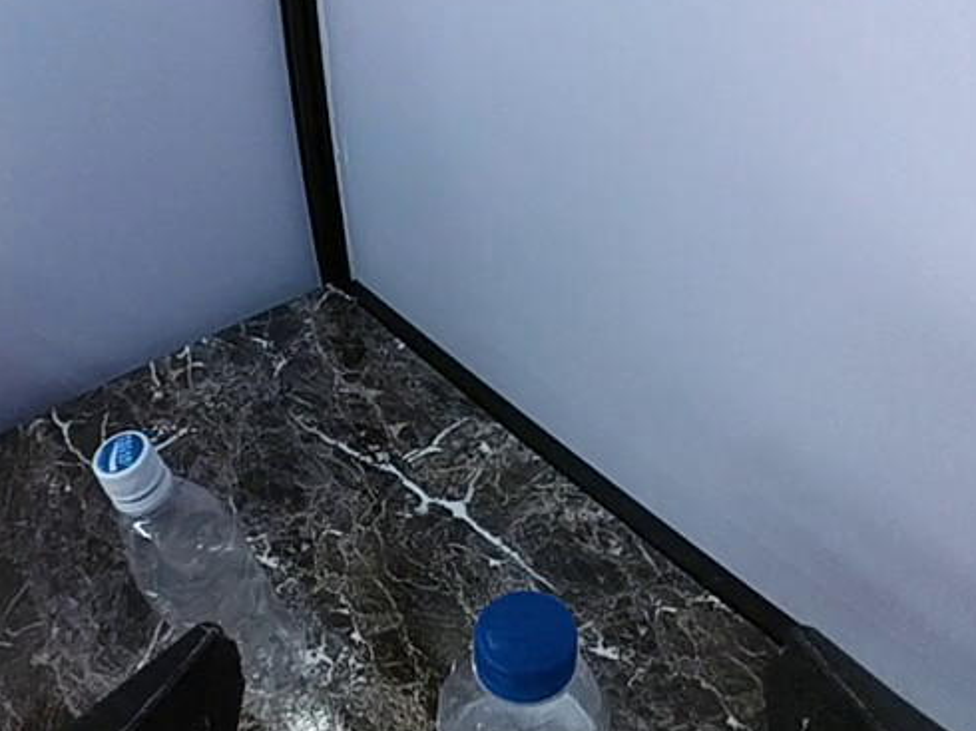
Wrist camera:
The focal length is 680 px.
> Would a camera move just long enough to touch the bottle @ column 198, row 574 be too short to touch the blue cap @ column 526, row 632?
No
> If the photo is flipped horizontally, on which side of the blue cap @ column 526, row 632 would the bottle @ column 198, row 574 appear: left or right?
Right
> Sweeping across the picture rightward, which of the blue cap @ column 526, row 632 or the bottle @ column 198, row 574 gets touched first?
The bottle
